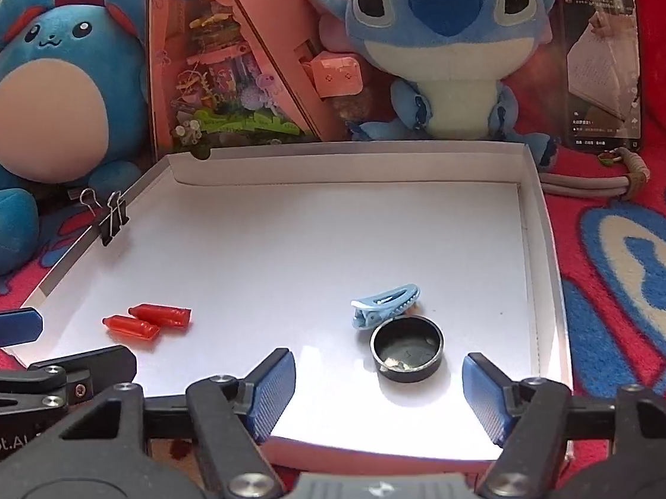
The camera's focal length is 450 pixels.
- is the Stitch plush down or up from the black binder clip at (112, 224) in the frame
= up
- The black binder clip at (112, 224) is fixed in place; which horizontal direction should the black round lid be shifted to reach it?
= left
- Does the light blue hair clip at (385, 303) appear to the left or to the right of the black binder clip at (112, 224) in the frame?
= right
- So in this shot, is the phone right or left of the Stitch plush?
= right
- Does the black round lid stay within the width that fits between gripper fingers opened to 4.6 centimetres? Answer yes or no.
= Yes
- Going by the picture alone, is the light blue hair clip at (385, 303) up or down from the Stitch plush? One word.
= down
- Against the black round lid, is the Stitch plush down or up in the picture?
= up
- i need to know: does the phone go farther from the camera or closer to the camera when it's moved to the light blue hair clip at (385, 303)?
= closer
